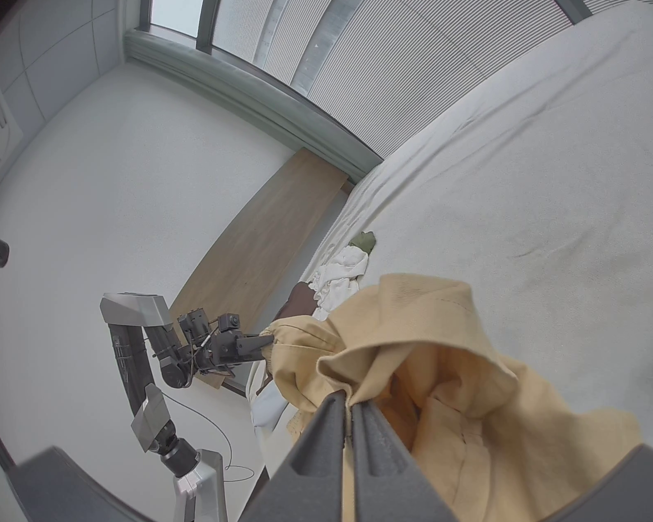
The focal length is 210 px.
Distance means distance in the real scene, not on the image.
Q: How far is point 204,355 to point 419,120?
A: I'd say 134.4 centimeters.
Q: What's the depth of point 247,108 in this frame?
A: It's about 126.8 centimeters away.
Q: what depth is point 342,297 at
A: Close to 46.1 centimeters.
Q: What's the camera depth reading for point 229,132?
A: That's 131.1 centimeters.
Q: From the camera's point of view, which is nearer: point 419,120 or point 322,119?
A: Point 419,120, by the look of it.
